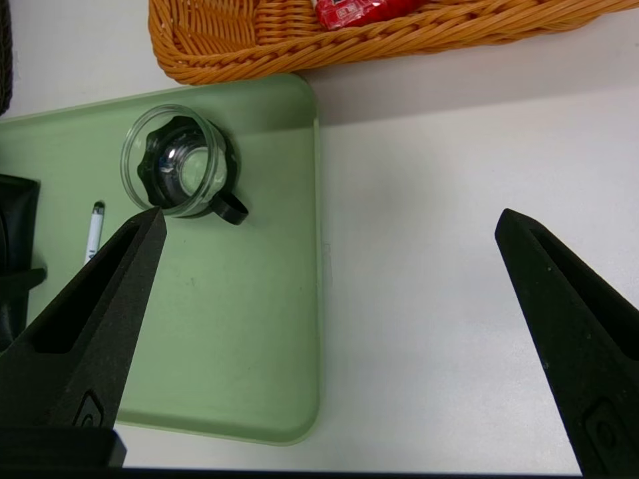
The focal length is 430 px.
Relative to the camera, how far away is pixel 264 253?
32.1 centimetres

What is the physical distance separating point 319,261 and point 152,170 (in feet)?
0.480

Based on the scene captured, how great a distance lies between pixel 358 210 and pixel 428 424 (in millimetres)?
150

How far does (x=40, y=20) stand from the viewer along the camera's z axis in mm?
400

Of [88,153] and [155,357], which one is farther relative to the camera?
[88,153]

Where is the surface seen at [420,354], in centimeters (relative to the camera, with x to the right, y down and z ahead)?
(6.6, 7.6, 29.0)

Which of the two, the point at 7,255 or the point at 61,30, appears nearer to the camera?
the point at 7,255

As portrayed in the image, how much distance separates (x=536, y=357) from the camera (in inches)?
10.69

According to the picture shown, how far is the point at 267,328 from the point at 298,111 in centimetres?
16.2

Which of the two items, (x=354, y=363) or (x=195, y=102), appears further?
(x=195, y=102)

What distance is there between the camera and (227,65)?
0.793 feet

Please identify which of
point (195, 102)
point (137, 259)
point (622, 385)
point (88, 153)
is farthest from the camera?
point (88, 153)

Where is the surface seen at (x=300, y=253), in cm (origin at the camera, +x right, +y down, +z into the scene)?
(-1.4, 1.0, 31.4)

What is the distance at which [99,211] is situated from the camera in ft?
1.178

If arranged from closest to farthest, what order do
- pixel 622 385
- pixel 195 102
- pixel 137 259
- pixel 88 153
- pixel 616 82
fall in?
pixel 622 385 → pixel 137 259 → pixel 616 82 → pixel 195 102 → pixel 88 153

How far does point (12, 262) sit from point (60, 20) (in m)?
0.232

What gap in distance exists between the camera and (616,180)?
26.7cm

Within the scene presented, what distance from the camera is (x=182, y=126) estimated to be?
31.8 cm

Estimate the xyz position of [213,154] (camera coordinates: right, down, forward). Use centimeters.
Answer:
(-7.0, -5.5, 27.9)

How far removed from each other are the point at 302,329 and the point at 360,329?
4.2cm

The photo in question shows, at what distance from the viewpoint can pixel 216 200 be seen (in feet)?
0.963

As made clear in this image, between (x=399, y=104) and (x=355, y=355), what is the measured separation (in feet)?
0.579

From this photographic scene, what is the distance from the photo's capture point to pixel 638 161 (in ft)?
0.867
